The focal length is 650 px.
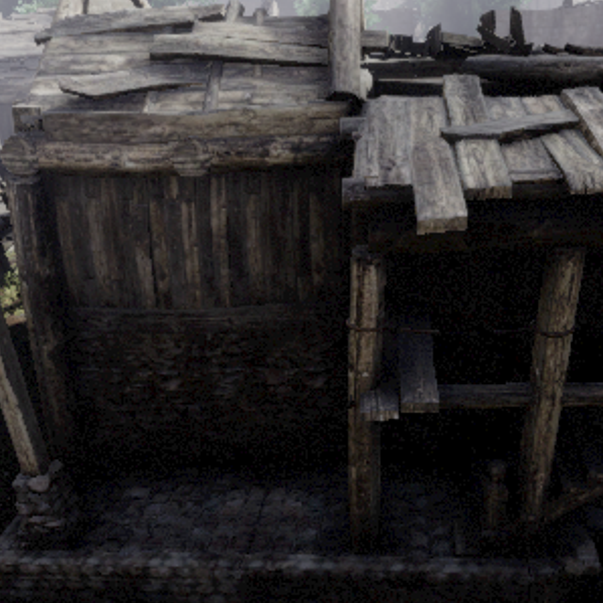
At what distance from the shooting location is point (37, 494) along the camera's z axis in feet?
31.3

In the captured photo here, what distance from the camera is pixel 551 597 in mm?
8391

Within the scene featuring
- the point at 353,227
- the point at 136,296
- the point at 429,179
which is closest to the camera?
the point at 429,179

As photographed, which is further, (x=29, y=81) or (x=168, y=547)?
(x=29, y=81)

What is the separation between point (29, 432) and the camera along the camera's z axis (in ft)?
30.6

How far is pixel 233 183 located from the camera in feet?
31.7

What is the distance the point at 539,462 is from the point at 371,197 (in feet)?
13.5

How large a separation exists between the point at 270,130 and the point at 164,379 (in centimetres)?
441

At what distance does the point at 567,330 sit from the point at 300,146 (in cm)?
436

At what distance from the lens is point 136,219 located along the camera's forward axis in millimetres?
9972

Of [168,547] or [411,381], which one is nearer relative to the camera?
[411,381]

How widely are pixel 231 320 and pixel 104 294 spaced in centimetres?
205

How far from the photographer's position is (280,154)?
931 cm

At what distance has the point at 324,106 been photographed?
9.12 m

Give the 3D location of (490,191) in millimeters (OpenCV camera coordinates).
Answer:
(1954, -1100, 6644)

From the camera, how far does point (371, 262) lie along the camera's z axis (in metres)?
7.48

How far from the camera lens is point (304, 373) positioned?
10.6 metres

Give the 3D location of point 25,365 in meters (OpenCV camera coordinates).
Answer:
(-6.43, 1.58, 15.64)

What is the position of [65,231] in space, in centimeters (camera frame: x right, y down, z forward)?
(-353, -100, 1025)

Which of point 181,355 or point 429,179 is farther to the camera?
point 181,355

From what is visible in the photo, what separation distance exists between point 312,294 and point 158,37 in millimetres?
4394

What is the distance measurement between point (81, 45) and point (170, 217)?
3135mm

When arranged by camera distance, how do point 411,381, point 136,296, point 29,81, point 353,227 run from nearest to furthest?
point 411,381
point 353,227
point 136,296
point 29,81
